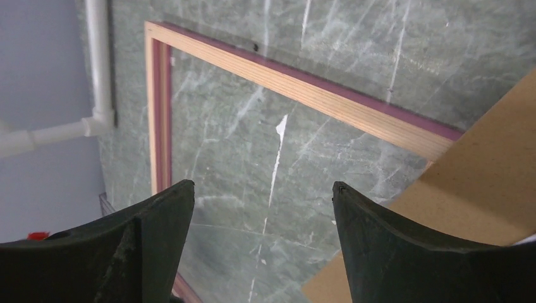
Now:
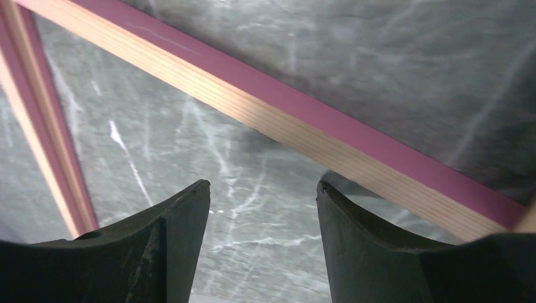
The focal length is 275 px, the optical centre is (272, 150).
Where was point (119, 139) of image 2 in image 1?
[282, 132]
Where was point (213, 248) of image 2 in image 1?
[310, 258]
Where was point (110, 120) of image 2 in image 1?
[285, 115]
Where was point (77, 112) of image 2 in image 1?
[257, 100]
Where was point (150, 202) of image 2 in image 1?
[270, 195]
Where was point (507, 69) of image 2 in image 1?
out of view
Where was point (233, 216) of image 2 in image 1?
hidden
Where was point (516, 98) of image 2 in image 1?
out of view
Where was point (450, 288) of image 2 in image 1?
on the gripper
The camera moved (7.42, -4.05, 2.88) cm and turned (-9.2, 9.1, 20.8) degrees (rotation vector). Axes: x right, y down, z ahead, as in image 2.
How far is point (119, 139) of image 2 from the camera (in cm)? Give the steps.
Same point in image 1: (282, 132)
Lens distortion: small
With the camera's turn undone = (282, 132) rotated by (9.2, -9.1, -20.8) degrees = (223, 93)
Shift in x = 223 - 119 = 104 px
Pixels from centre = 223 - 272 = -49 px
Depth = (focal length * move right - pixels from centre * move ahead) / shift = (275 * 7.42 - (-49) * 2.88) / 104 = (2040.5 - (-141.12)) / 104 = 2181.62 / 104 = 21.0 cm
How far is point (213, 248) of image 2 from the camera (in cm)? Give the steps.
Same point in image 1: (310, 258)
Lens distortion: small
With the camera's turn undone = (310, 258) rotated by (9.2, -9.1, -20.8) degrees = (292, 198)
Shift in x = 292 - 213 = 79 px
Pixels from centre = 292 - 272 = 20 px
Depth = (focal length * move right - pixels from centre * move ahead) / shift = (275 * 7.42 - 20 * 2.88) / 79 = (2040.5 - 57.6) / 79 = 1982.9 / 79 = 25.1 cm
